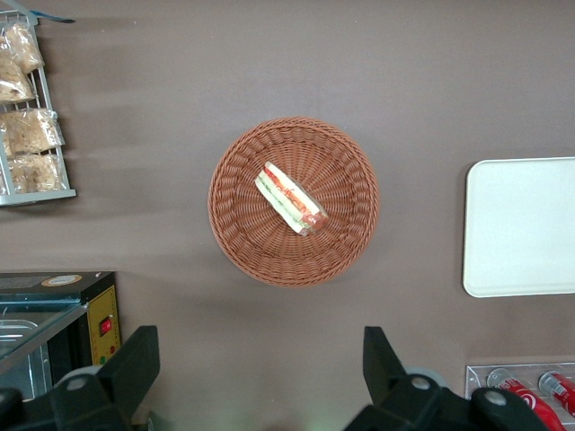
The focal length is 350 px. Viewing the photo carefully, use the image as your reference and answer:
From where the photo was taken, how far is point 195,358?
2.172 ft

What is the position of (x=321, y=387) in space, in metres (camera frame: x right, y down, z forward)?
(0.061, 0.326, 0.676)

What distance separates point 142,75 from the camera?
583 mm

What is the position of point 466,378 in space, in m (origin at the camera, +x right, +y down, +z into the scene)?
(0.352, 0.316, 0.690)

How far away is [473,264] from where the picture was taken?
25.27 inches

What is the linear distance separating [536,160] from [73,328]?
0.816m

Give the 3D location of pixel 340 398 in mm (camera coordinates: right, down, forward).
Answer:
(98, 349, 680)

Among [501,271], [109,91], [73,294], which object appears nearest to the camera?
[73,294]

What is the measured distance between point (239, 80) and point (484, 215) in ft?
1.626

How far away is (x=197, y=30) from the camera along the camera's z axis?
0.575 m

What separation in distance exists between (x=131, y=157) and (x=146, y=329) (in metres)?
0.539

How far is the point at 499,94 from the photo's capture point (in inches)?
23.60

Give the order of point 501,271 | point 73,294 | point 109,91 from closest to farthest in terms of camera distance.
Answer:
point 73,294 → point 109,91 → point 501,271

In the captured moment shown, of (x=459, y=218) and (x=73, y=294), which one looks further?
(x=459, y=218)

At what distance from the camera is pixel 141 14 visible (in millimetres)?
569

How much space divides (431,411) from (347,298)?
57.6cm

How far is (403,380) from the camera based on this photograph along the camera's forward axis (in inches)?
4.01

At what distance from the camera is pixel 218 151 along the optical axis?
0.607 meters

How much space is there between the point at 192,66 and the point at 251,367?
0.554m

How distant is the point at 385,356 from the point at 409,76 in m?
0.582

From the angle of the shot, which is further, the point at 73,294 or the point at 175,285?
the point at 175,285

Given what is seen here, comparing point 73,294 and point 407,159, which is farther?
point 407,159

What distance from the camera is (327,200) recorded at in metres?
0.611
